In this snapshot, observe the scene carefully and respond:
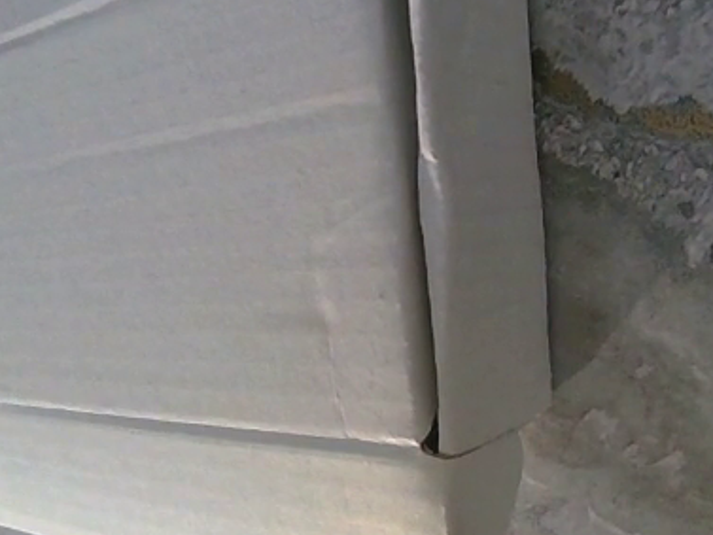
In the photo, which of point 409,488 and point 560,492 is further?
point 560,492

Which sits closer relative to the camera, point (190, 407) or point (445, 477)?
point (445, 477)

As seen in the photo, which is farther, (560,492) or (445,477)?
(560,492)

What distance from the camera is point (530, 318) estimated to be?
0.331 feet

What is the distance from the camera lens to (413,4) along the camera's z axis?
0.275 feet

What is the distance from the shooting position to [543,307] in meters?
0.104

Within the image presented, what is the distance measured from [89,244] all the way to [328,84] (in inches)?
2.09

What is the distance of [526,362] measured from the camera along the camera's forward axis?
10.0 centimetres

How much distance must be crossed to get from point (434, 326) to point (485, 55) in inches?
1.35

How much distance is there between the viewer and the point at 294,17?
0.301 ft

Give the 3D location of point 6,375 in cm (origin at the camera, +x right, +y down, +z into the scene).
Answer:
(-6.3, 2.0, 14.2)

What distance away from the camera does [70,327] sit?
0.127m

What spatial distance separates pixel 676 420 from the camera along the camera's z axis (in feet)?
0.321

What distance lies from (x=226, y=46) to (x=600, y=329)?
0.209ft

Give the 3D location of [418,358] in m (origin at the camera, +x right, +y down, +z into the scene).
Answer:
(0.007, 0.011, 0.085)

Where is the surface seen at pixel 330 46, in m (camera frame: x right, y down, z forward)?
(-0.003, -0.025, 0.089)

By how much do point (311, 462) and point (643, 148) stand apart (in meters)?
0.061

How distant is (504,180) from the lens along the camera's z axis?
0.309ft

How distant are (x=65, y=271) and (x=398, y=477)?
0.069m

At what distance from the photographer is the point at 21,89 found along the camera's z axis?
0.424ft
